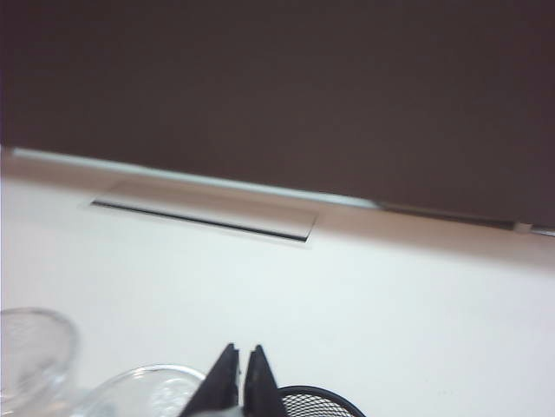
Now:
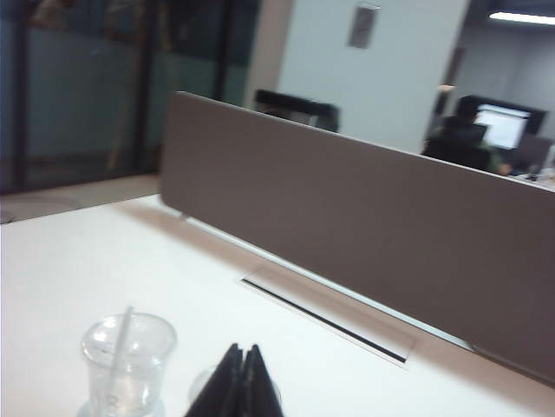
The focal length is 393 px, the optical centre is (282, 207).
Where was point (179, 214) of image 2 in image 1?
[2, 148]
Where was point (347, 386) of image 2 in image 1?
[235, 287]
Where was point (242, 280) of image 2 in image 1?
[92, 203]
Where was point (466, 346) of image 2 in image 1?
[373, 205]
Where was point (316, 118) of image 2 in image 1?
out of view
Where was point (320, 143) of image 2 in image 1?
out of view
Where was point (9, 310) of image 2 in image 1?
out of view
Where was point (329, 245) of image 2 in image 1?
[194, 132]
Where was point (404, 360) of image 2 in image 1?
[305, 239]
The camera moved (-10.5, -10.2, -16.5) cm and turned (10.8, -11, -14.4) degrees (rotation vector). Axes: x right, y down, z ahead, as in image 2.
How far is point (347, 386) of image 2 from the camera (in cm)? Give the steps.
Same point in image 1: (235, 287)
Lens distortion: small
Without the rotation = (235, 287) rotated by (-10.8, 11, 14.4) degrees = (281, 361)
Shift in x = 281 - 347 = -66 px
Pixels from centre = 281 - 282 = -1 px
Depth = (focal length * move right - pixels from centre * move ahead) / shift = (393 * (-10.5) - (-1) * (-16.5)) / (-66) = (-4126.5 - 16.5) / (-66) = -4143 / (-66) = 62.8 cm
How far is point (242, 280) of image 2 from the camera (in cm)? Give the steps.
Same point in image 1: (92, 203)
Lens distortion: small
Without the rotation = (92, 203) rotated by (-10.8, 11, 14.4) degrees = (174, 239)
Shift in x = 174 - 242 = -68 px
Pixels from centre = 174 - 282 = -108 px
Depth = (focal length * move right - pixels from centre * move ahead) / shift = (393 * (-10.5) - (-108) * (-16.5)) / (-68) = (-4126.5 - 1782) / (-68) = -5908.5 / (-68) = 86.9 cm
